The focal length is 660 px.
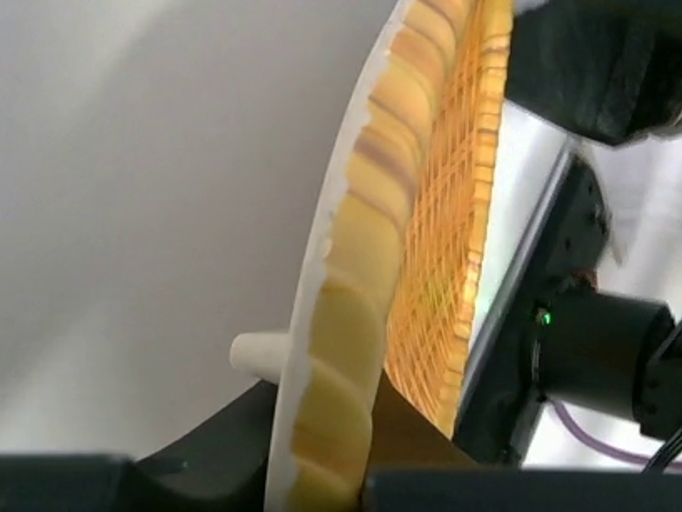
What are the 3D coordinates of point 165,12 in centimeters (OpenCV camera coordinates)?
(-4.2, -5.8, 15.8)

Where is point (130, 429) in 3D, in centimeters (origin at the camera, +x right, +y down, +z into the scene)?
(-5.3, 4.4, 16.7)

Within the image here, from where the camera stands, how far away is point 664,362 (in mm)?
274

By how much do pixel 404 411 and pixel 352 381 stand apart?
0.02 meters

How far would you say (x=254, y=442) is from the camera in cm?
8.4

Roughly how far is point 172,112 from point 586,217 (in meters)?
0.28

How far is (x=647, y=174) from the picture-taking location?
18.47 inches

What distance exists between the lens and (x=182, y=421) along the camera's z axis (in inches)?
7.06

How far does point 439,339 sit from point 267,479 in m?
0.16

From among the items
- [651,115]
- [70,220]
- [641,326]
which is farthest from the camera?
[641,326]

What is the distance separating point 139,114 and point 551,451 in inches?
13.59

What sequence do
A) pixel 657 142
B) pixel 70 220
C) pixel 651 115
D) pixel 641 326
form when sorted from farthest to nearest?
1. pixel 657 142
2. pixel 641 326
3. pixel 651 115
4. pixel 70 220

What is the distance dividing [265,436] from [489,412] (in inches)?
9.76

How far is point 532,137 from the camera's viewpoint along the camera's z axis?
321 mm

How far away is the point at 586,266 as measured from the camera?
383mm

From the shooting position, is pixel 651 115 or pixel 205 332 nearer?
pixel 205 332

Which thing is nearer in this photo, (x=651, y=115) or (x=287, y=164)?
(x=287, y=164)

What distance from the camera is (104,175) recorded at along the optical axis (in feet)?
0.50

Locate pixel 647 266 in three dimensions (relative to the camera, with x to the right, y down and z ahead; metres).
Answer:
(0.243, 0.008, 0.509)

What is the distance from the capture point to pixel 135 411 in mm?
168

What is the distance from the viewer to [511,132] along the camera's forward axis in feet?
0.99

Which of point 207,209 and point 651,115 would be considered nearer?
point 207,209

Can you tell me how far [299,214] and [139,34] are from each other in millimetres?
72
